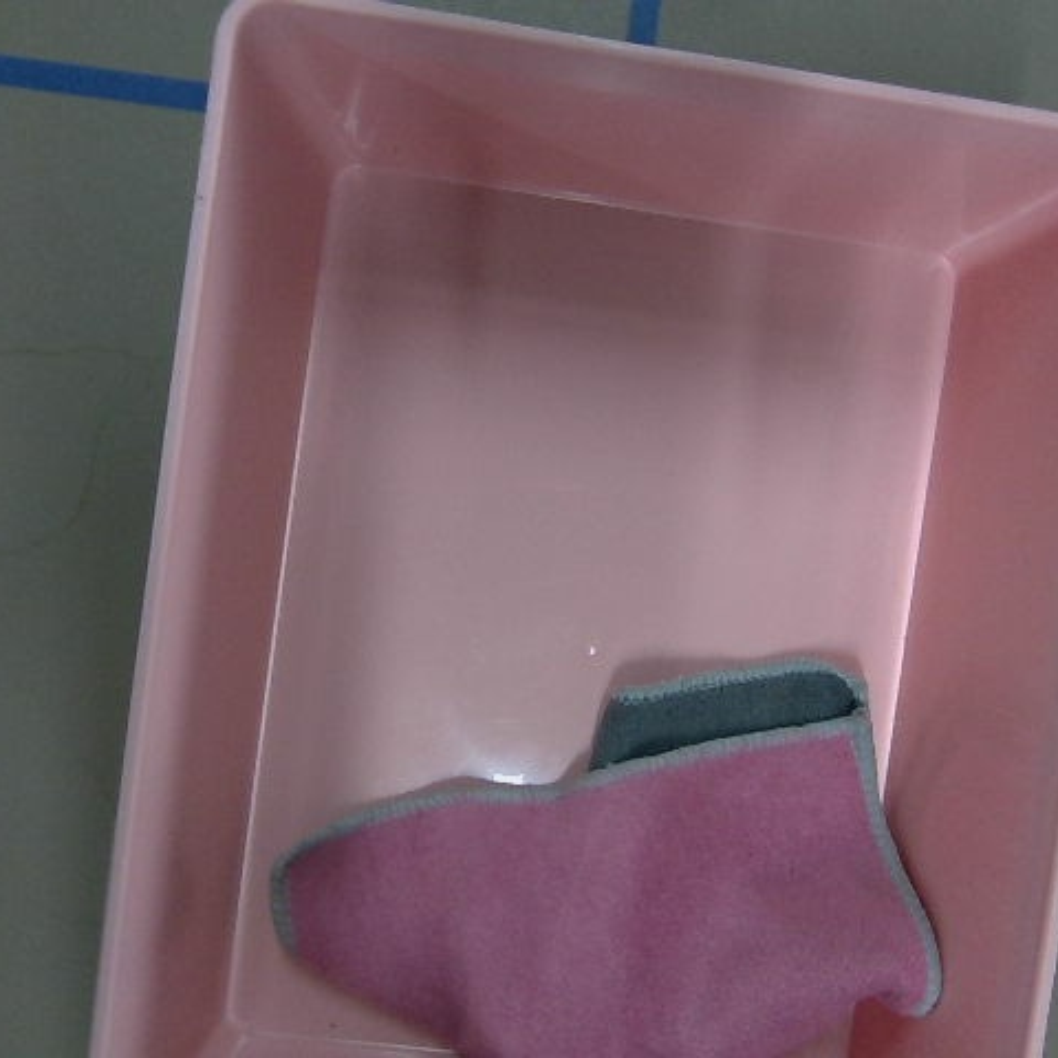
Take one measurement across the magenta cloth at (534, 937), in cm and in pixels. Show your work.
Actual span ≈ 19.8 cm
Edges: (329, 978), (903, 866)
Apparent span = √((903 − 329)² + (978 − 866)²) = 585 px
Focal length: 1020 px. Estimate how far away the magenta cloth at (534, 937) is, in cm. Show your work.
Distance = focal length × actual span / apparent span = 1020 × 19.8 / 585 = 34.5 cm
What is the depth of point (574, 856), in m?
0.34
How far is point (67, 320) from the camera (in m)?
0.35
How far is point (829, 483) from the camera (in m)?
0.36
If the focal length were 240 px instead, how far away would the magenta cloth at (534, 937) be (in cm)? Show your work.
Distance = focal length × actual span / apparent span = 240 × 19.8 / 585 = 8.1 cm
